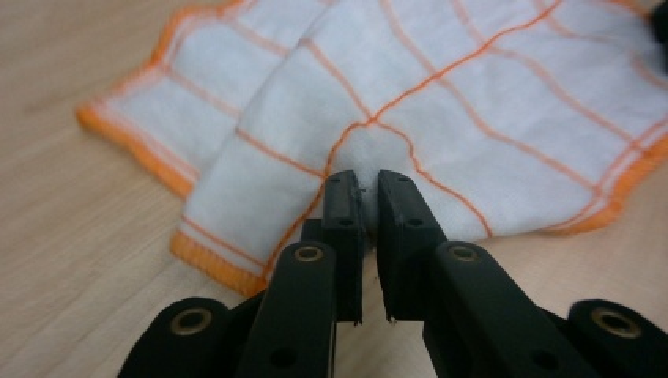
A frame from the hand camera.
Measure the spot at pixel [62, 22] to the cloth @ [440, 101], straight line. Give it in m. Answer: That's roughly 0.198m.
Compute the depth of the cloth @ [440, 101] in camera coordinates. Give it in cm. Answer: Roughly 15.1cm from the viewpoint.
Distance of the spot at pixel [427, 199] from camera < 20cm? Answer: Yes.
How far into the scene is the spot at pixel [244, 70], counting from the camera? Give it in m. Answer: 0.161m from the camera.
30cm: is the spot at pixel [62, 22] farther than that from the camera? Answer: No.
